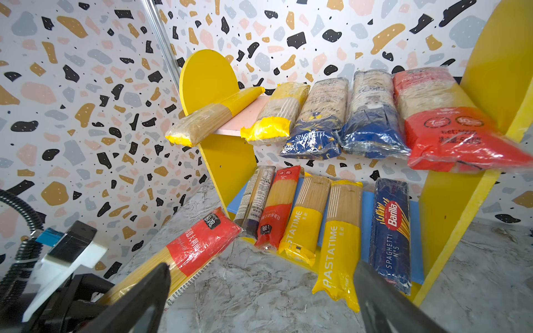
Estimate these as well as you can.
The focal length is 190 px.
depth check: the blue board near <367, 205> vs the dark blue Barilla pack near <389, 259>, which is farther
the blue board
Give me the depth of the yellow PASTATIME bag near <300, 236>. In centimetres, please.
42.5 centimetres
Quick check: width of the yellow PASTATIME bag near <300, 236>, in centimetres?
7.4 centimetres
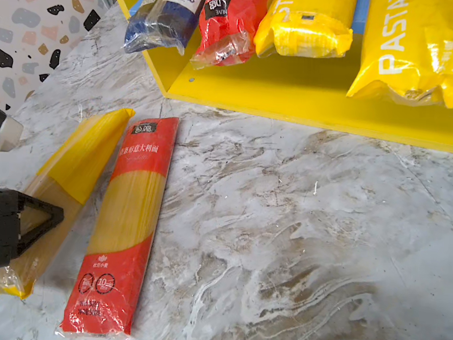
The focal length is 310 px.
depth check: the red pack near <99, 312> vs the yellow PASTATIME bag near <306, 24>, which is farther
the red pack
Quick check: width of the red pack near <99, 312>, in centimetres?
7.5 centimetres
